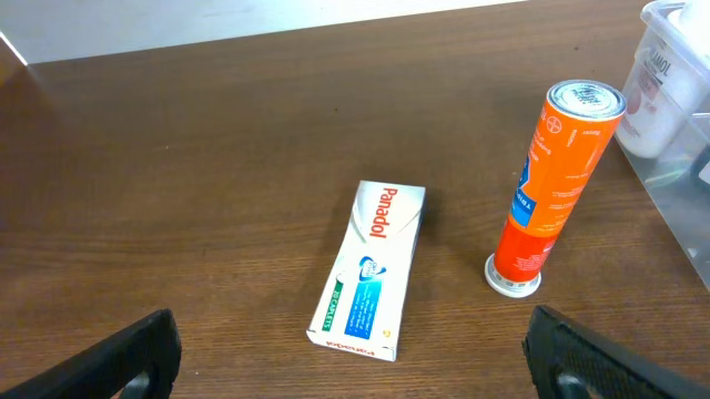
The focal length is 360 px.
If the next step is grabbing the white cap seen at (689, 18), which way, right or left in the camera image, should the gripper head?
right

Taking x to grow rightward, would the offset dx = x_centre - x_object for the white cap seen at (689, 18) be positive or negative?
negative

